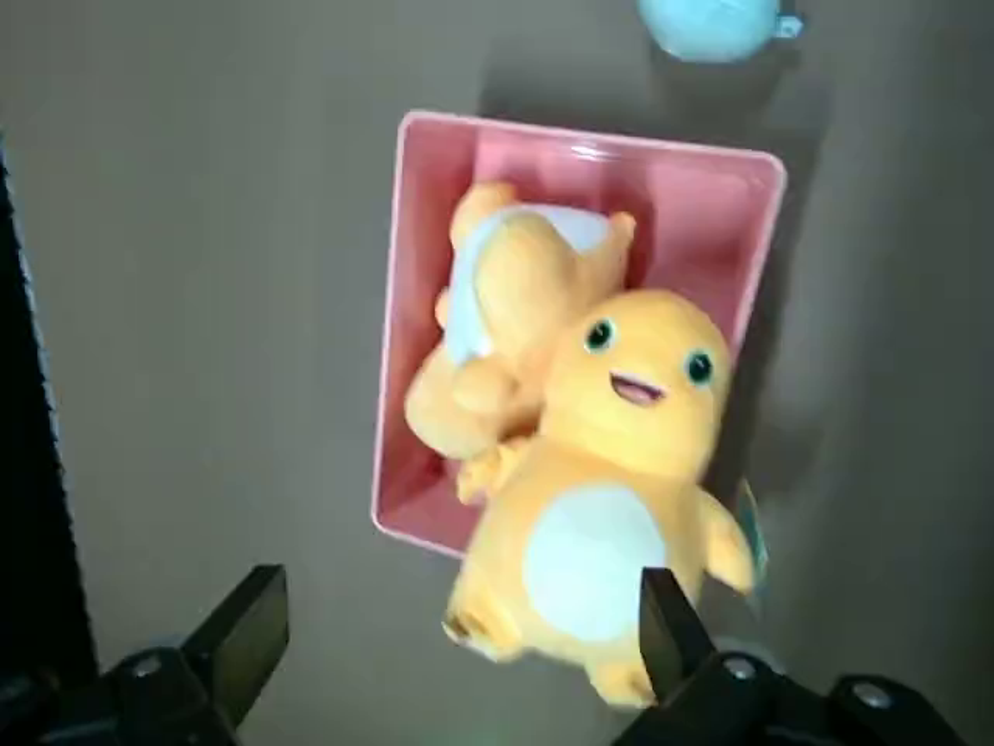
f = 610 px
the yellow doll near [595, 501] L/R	right
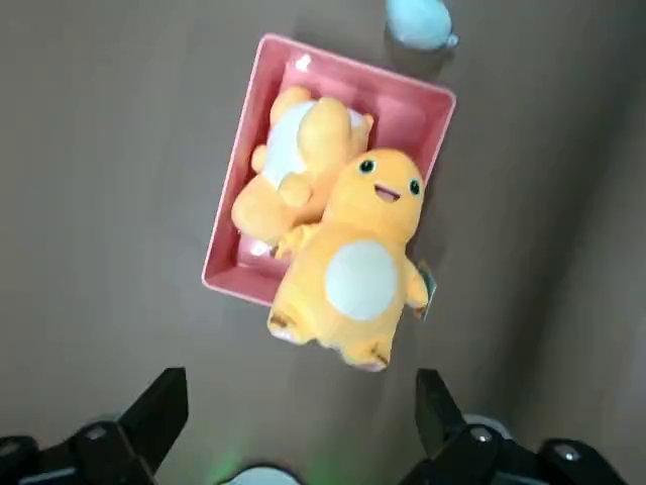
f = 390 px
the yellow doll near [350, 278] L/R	right
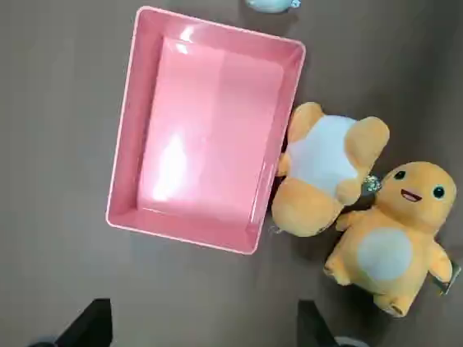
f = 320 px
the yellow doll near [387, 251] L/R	right
